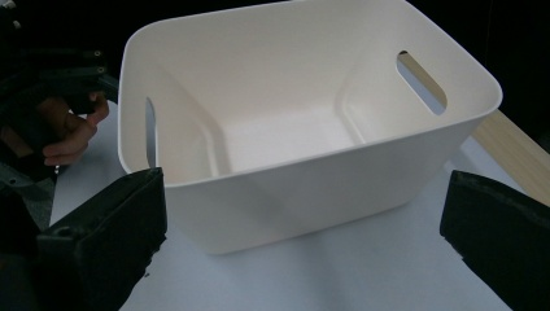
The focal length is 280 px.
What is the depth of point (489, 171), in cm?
32.7
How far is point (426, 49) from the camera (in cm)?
26.0
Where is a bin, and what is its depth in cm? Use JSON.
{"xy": [311, 188], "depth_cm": 19.5}
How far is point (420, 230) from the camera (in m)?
0.287
